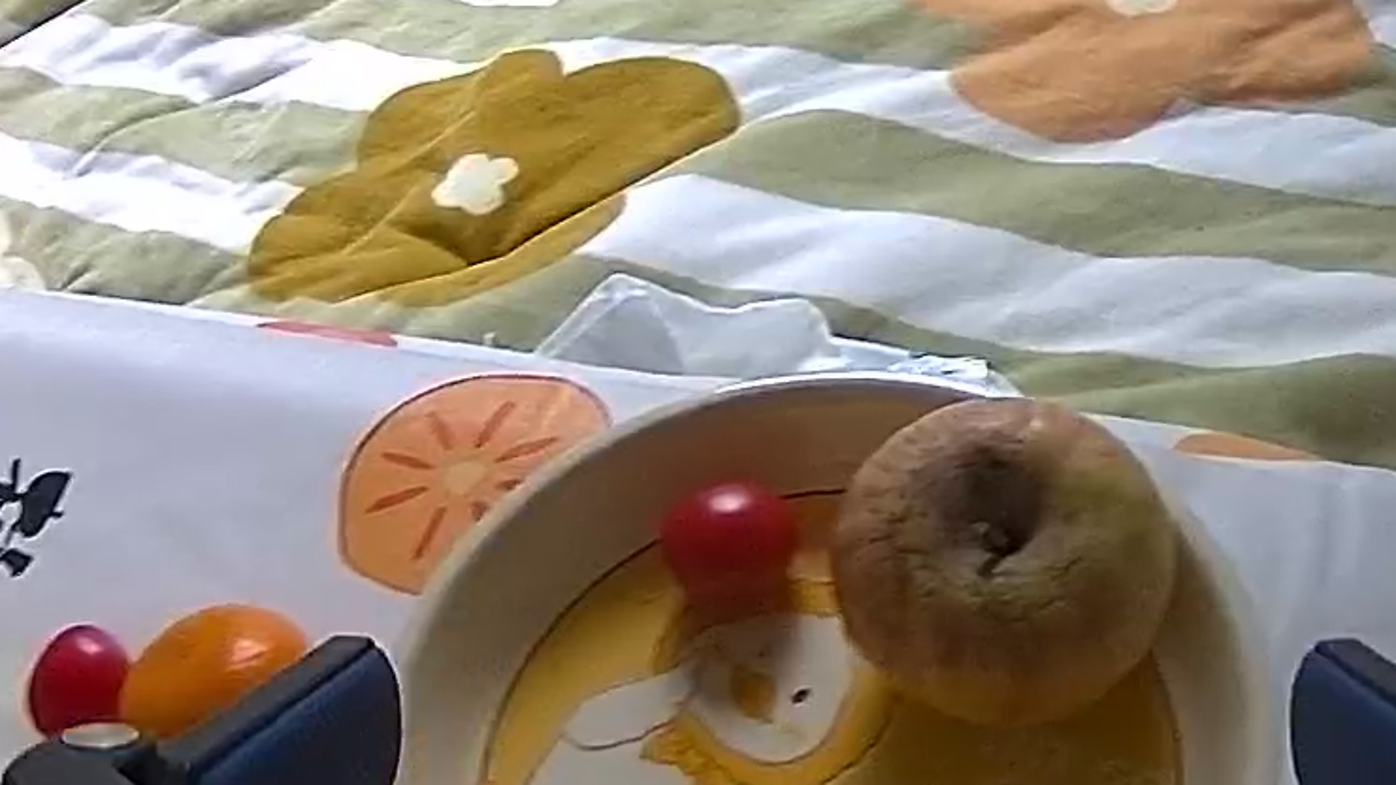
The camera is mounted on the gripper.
- Not the length, the width: how wide is the wrinkled brownish apple (inches)?
- approximately 2.7 inches
- How much jaw opening does the cherry tomato at [730, 543] require (inches)?
- approximately 1.3 inches
- At what distance from the camera does the wrinkled brownish apple appear (inches)?
- approximately 11.1 inches
